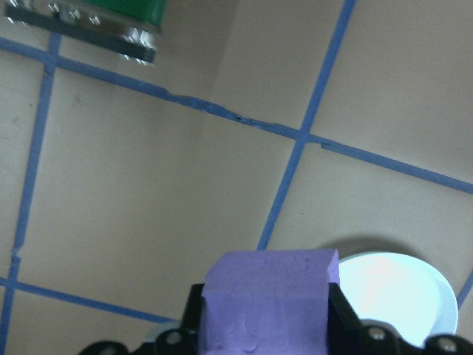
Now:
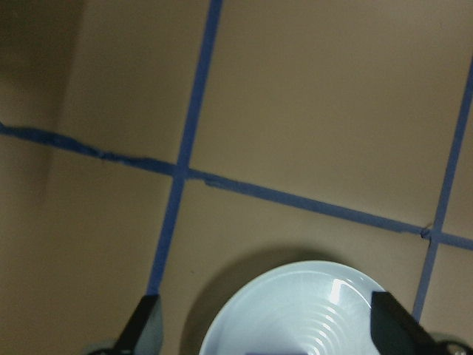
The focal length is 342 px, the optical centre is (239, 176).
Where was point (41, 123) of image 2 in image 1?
[198, 93]
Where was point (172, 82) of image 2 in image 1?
[303, 60]
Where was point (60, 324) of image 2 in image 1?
[205, 242]
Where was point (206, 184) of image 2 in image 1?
[322, 147]
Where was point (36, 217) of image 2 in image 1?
[192, 165]
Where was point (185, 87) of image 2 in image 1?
[314, 65]
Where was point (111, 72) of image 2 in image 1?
[254, 51]
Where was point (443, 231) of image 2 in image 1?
out of view
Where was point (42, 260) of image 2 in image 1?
[195, 197]
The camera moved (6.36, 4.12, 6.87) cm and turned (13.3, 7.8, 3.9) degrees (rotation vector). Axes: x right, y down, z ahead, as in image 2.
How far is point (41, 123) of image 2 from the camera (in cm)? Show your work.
Match in image 1: (198, 93)
Lens distortion: small
Corrected for the turn = (198, 93) rotated by (-13.3, -7.8, -3.9) degrees = (148, 177)
Shift in x = 148 − 41 = 107 px
Pixels from centre = 148 − 239 = -91 px
Depth = (focal length × move right − pixels from centre × move ahead) ÷ shift = (342 × 6.36 − (-91) × 6.87) ÷ 107 = (2175.12 − (-625.17)) ÷ 107 = 2800.29 ÷ 107 = 26.2 cm
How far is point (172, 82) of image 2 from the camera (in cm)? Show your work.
Match in image 1: (303, 60)
Lens distortion: small
Corrected for the turn = (303, 60) rotated by (-13.3, -7.8, -3.9) degrees = (249, 142)
Shift in x = 249 − 172 = 77 px
Pixels from centre = 249 − 239 = 10 px
Depth = (focal length × move right − pixels from centre × move ahead) ÷ shift = (342 × 6.36 − 10 × 6.87) ÷ 77 = (2175.12 − 68.7) ÷ 77 = 2106.42 ÷ 77 = 27.4 cm
